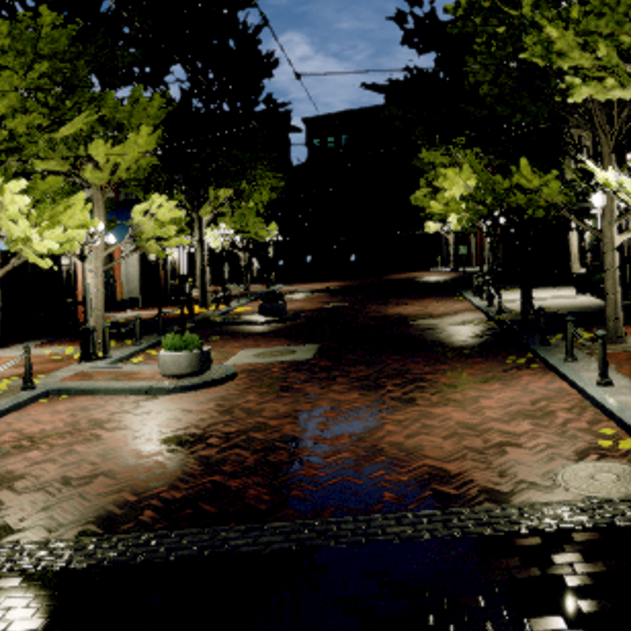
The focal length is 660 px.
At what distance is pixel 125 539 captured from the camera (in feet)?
23.0

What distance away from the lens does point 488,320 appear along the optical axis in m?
19.7

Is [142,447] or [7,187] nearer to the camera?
[142,447]

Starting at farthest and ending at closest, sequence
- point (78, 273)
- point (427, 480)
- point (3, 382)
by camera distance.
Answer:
point (78, 273), point (3, 382), point (427, 480)

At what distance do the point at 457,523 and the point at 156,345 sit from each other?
49.5 feet

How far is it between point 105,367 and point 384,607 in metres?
12.3

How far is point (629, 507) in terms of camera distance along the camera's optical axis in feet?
20.5

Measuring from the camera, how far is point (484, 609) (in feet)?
16.4

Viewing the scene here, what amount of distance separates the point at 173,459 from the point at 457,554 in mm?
4628

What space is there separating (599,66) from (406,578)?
21.7 ft

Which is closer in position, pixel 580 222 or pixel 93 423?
pixel 93 423

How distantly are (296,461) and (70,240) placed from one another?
24.8 ft

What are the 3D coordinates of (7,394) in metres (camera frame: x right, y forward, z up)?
(-5.79, 14.13, -1.34)

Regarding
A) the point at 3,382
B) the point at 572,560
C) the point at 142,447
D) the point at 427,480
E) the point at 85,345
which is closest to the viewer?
the point at 572,560

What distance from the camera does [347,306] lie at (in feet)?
90.2

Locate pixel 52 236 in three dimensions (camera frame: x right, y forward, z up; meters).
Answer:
(-4.87, 13.20, 1.62)

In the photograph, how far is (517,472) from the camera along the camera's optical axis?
7488mm

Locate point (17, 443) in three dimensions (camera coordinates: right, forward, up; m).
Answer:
(-4.30, 10.99, -1.75)

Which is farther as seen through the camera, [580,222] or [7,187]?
[580,222]

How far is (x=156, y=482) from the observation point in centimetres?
855

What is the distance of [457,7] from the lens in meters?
8.29

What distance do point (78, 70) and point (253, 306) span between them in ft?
57.8

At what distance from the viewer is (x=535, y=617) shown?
15.8ft
